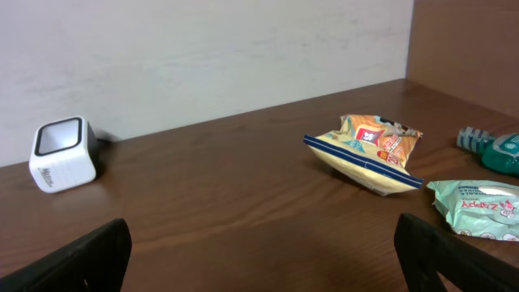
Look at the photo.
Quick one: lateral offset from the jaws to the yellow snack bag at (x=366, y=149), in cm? Right 13.9 centimeters.
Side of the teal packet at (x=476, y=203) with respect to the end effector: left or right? Right.
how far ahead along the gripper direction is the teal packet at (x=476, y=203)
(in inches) Roughly 5.8 inches.
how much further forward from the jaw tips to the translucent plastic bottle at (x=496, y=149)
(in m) Roughly 0.239 meters.
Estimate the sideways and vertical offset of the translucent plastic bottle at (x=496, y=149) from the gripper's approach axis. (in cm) Right 31.2 centimeters / down 7.6 centimeters.
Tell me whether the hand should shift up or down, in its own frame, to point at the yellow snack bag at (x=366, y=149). Down.
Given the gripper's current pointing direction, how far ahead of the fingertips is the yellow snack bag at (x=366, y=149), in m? Roughly 0.233 meters.
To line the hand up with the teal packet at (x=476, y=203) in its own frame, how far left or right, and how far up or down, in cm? Right 22.3 centimeters / down 9.4 centimeters.
